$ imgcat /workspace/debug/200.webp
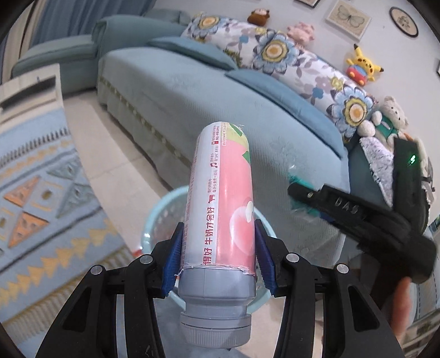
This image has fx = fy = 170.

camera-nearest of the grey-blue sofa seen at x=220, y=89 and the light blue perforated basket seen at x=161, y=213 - the light blue perforated basket
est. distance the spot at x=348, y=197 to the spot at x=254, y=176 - 36.8 centimetres
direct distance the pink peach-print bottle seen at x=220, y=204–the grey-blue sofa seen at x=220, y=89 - 60.4 centimetres
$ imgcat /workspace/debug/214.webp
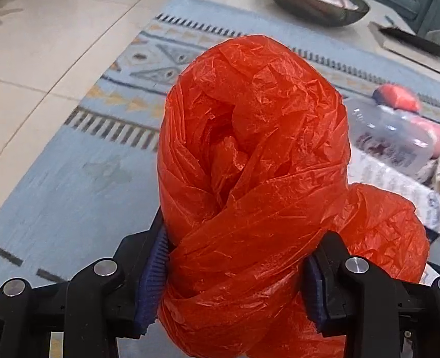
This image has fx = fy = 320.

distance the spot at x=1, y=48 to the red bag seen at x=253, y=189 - 137.2 centimetres
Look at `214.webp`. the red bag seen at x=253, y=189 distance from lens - 8.4 centimetres
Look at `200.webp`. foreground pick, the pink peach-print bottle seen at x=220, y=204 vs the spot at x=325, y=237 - the pink peach-print bottle seen at x=220, y=204
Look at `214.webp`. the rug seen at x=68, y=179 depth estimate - 25.0 centimetres
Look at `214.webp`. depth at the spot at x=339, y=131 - 9.0 centimetres
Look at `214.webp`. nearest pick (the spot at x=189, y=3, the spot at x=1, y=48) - the spot at x=189, y=3
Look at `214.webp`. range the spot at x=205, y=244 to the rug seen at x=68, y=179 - 20.4 centimetres
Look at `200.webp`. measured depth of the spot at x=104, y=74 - 76.2 centimetres
